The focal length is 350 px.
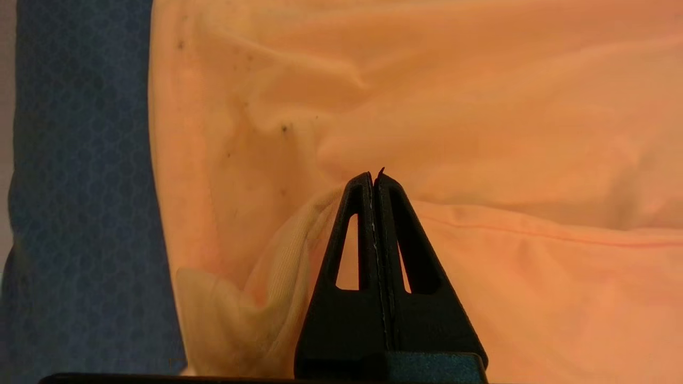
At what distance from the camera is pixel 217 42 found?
14.7 cm

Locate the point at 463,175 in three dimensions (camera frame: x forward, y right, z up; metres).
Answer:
(0.158, 0.055, 0.009)

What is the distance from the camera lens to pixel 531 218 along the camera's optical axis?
160 mm

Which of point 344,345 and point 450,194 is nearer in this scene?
point 344,345

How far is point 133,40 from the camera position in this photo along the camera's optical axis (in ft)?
0.48

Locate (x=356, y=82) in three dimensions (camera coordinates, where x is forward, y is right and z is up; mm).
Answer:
(154, 7, 50)

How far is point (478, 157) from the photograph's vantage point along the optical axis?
0.16 metres

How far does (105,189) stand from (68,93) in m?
0.04

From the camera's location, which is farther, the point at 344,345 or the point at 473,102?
the point at 473,102

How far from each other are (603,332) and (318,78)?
176 millimetres

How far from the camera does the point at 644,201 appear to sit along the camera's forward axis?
170 mm

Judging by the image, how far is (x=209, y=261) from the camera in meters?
0.14

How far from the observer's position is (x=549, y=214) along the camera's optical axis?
16.3cm

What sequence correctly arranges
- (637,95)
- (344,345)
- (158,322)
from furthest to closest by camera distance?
(637,95) > (158,322) > (344,345)

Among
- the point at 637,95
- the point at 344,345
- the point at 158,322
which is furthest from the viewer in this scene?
the point at 637,95

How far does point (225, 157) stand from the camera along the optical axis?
147mm

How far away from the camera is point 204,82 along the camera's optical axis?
149 millimetres

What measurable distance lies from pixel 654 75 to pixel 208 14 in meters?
0.22

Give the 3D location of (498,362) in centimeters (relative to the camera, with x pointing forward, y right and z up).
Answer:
(14.9, 6.8, -7.2)

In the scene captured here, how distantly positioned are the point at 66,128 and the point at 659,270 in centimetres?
27.3

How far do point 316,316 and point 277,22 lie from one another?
12.7cm

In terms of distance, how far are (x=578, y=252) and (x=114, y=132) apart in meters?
0.21

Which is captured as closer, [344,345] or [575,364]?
[344,345]
